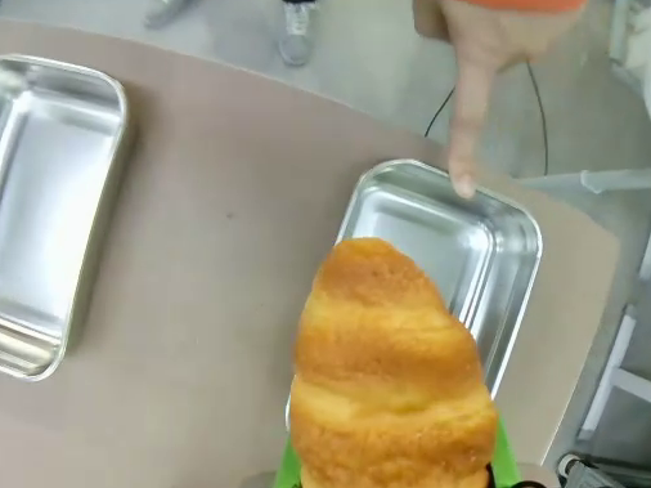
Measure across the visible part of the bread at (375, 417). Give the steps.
Real size ≈ 5.0 cm
Edges: (291, 417), (495, 417)
Size in pixels = 495 - 291 = 204 px
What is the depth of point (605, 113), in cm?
133.4
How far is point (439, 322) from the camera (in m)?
0.107
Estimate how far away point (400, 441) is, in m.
0.099
